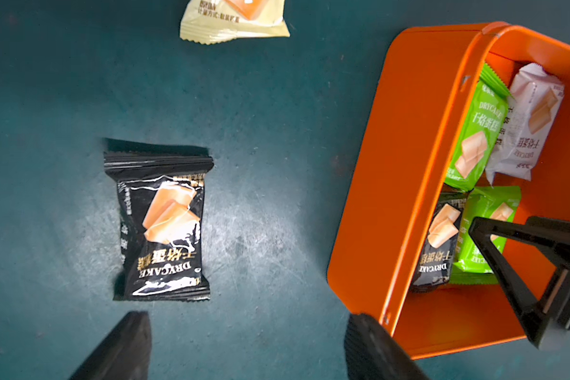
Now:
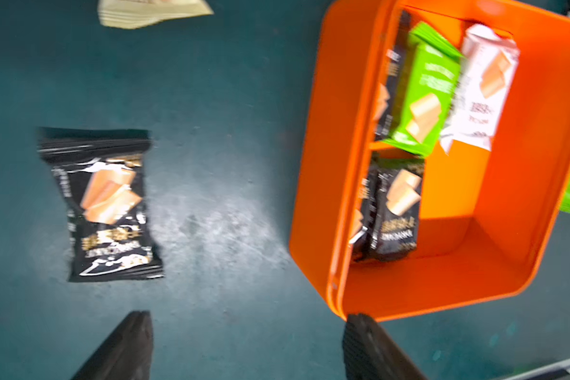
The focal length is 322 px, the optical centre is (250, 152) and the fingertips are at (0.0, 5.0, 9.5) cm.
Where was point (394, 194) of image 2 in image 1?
[435, 227]
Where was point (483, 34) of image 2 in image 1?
[535, 72]
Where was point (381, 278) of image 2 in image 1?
[415, 310]
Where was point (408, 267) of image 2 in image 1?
[438, 298]
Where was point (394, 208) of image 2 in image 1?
[433, 241]
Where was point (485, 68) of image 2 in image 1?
[535, 105]
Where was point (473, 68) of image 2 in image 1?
[523, 105]
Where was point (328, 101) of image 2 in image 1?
[390, 132]
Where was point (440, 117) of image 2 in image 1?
[485, 154]
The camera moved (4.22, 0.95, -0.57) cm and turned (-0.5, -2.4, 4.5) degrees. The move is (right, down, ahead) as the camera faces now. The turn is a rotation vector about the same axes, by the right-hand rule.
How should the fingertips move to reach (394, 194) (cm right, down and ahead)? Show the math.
Same point in image 1: (435, 227)
Lens distortion: small
Without the rotation = (435, 227) rotated by (0.5, 2.4, -4.5) degrees = (458, 210)
Parallax in x = 458 - 394 = 64 px
Pixels from centre = 458 - 250 = 208 px
Depth = (focal length * move right - pixels from centre * move ahead) / parallax = (322 * 4.22 - 208 * (-0.57)) / 64 = (1358.84 - (-118.56)) / 64 = 1477.4 / 64 = 23.1 cm
Right of the camera ≈ 10.3 cm
Down from the camera ≈ 2.8 cm
From the fingertips = (right, down, depth) - fingertips = (10.3, 2.8, 23.1) - (0.0, 5.0, 9.5) = (10.3, -2.2, 13.6) cm
Between the fingers? no
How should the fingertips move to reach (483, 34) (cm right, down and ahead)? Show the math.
Same point in image 1: (535, 72)
Lens distortion: small
Without the rotation = (535, 72) rotated by (0.5, 2.4, -4.5) degrees = (553, 42)
Parallax in x = 553 - 483 = 70 px
Pixels from centre = 553 - 250 = 303 px
Depth = (focal length * move right - pixels from centre * move ahead) / parallax = (322 * 4.22 - 303 * (-0.57)) / 70 = (1358.84 - (-172.71)) / 70 = 1531.55 / 70 = 21.9 cm
Right of the camera ≈ 15.9 cm
Down from the camera ≈ -7.6 cm
From the fingertips = (right, down, depth) - fingertips = (15.9, -7.6, 21.9) - (0.0, 5.0, 9.5) = (15.9, -12.6, 12.4) cm
Between the fingers? no
